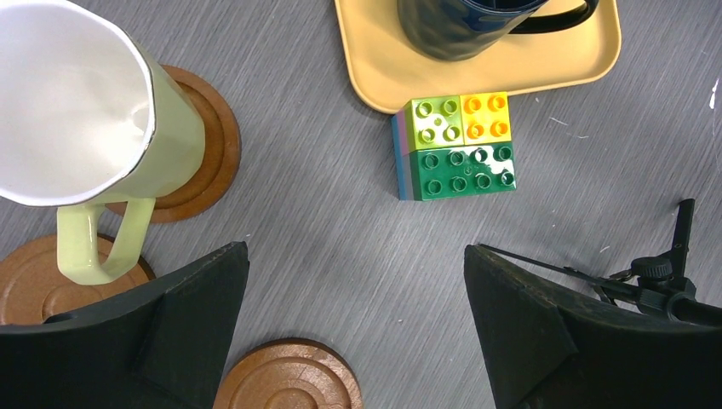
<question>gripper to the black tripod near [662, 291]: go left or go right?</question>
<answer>Right</answer>
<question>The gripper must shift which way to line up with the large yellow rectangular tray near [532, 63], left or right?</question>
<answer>Right</answer>
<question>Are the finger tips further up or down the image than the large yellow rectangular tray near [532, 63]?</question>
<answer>Down</answer>
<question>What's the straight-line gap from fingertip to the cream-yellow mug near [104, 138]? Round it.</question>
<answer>19 centimeters</answer>
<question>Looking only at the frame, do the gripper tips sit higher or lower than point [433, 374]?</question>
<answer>Higher</answer>
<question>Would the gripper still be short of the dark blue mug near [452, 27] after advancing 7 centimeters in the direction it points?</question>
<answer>Yes</answer>
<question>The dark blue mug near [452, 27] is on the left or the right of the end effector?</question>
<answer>Right</answer>
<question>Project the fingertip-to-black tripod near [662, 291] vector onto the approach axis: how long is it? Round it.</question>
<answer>3 centimeters</answer>
